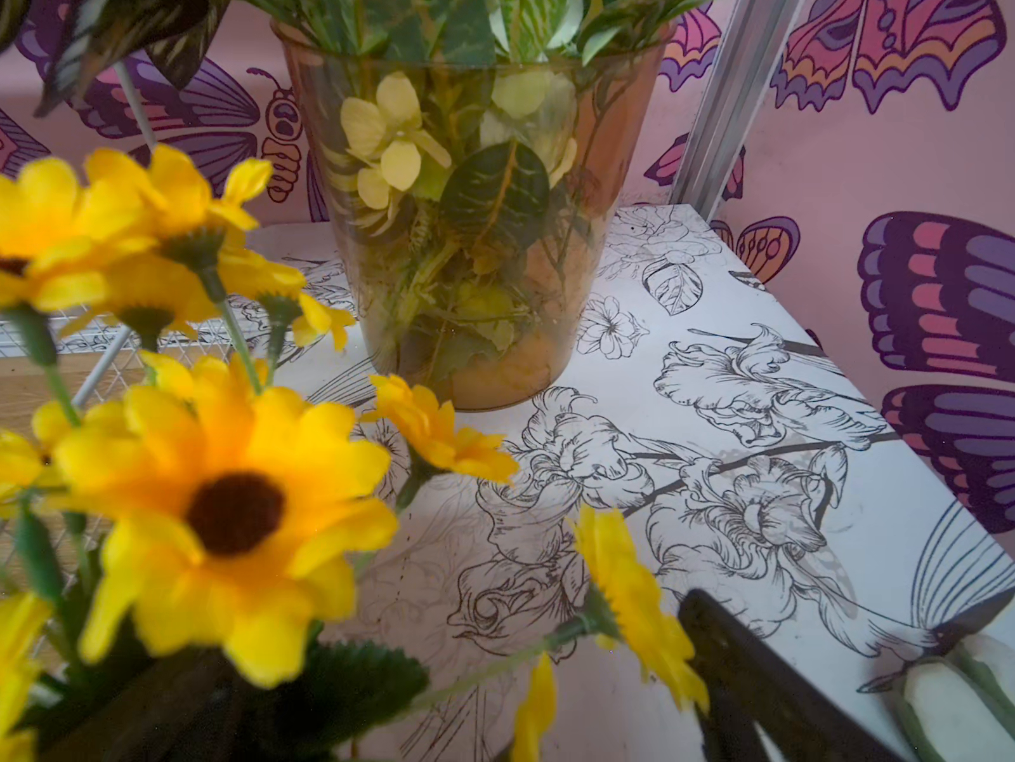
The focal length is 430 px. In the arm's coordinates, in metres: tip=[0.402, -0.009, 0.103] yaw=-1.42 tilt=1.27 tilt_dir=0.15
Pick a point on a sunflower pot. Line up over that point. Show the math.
Sunflower pot: at (474, 162)
Spot straight below the gripper: (470, 711)
Error right in the image: about 0.003 m
Error up in the image: about 0.124 m
Image right, in the arm's axes = (cos(yaw), sin(yaw)) = (cos(-1.42), sin(-1.42)) = (0.150, -0.989)
Image up, in the arm's axes = (-sin(yaw), cos(yaw)) = (0.989, 0.150)
Move = error right * image right + error up * image up = 0.003 * (0.150, -0.989) + 0.124 * (0.989, 0.150) = (0.123, 0.016) m
Target = tip + move = (0.402, -0.009) + (0.123, 0.016) = (0.525, 0.007) m
Length of the move = sqrt(0.123^2 + 0.016^2) = 0.124 m
Lined up to begin with (within 0.02 m)? 0.124 >= 0.02, so no
